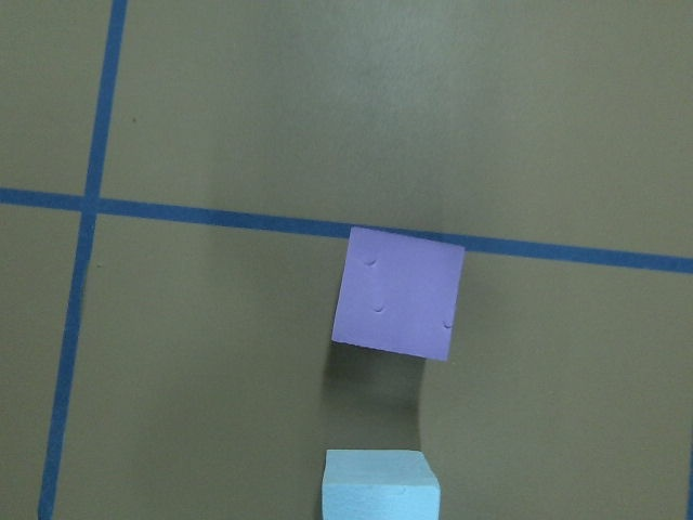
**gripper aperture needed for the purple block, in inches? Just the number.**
2.4

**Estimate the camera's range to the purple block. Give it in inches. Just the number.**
10.2

